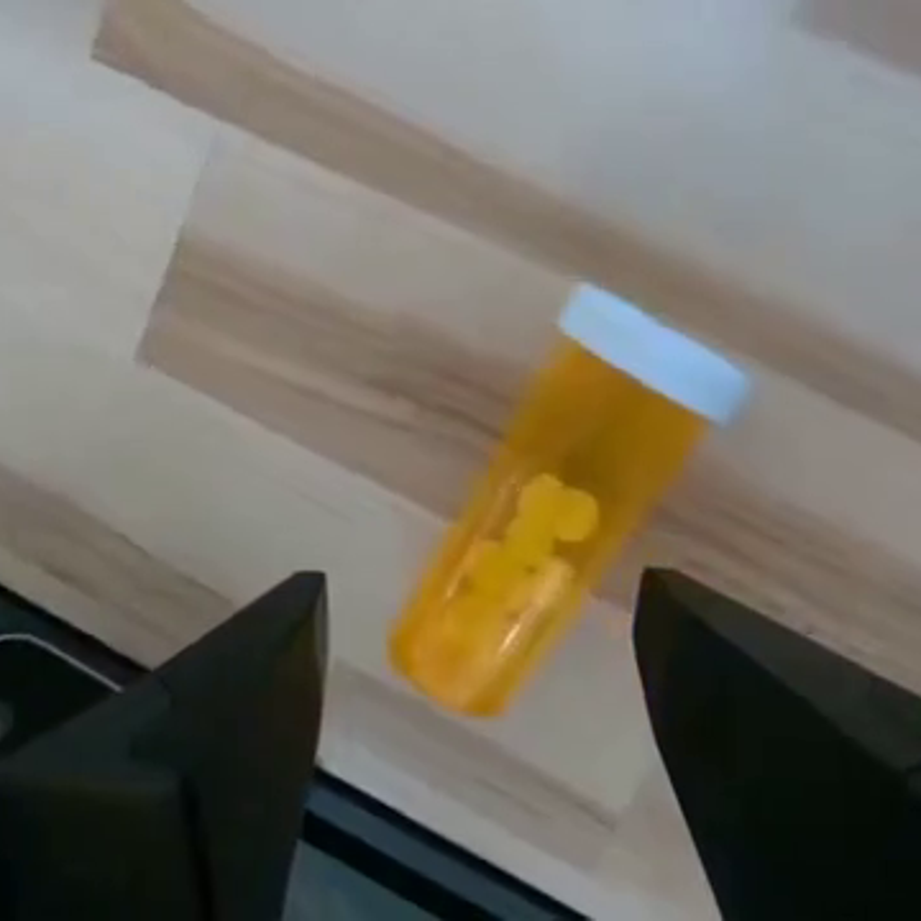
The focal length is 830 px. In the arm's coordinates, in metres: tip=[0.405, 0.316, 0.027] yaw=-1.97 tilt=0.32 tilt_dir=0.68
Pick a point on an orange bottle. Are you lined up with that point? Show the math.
Orange bottle: pixel (564, 523)
Spot straight below the gripper: (496, 585)
Offset right in the image ≈ 0.009 m
Offset up in the image ≈ 0.009 m
Image right, in the arm's axes = (cos(yaw), sin(yaw)) = (cos(-1.97), sin(-1.97)) = (-0.389, -0.921)
Image up, in the arm's axes = (-sin(yaw), cos(yaw)) = (0.921, -0.389)
Move = offset right × image right + offset up × image up = 0.009 × (-0.389, -0.921) + 0.009 × (0.921, -0.389) = (0.005, -0.012) m
Goal = tip + move = (0.405, 0.316) + (0.005, -0.012) = (0.410, 0.304) m
Distance to move = √(0.005² + (-0.012)²) = 0.013 m
Lined up (within 0.02 m)? 0.013 < 0.02, so yes
